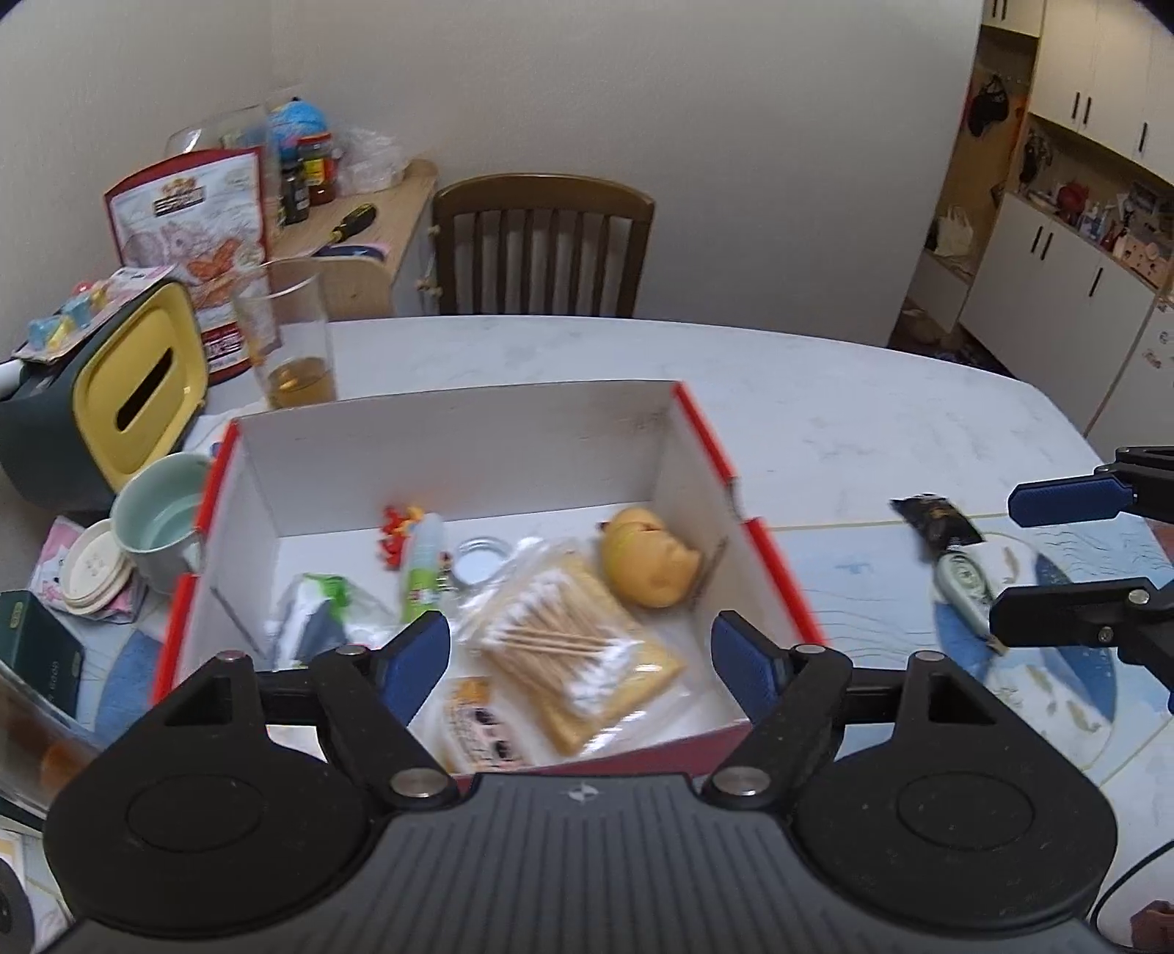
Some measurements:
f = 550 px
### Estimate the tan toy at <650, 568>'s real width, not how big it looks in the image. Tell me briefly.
Side to side, the width of the tan toy at <650, 568> is about 1.8 inches.

